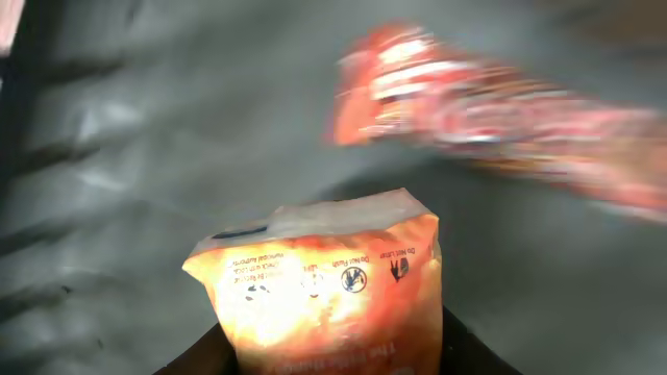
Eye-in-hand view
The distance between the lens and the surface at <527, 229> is 149 millimeters.
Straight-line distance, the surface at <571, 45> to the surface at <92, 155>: 196 millimeters.
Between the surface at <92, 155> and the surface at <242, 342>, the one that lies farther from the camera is the surface at <92, 155>.
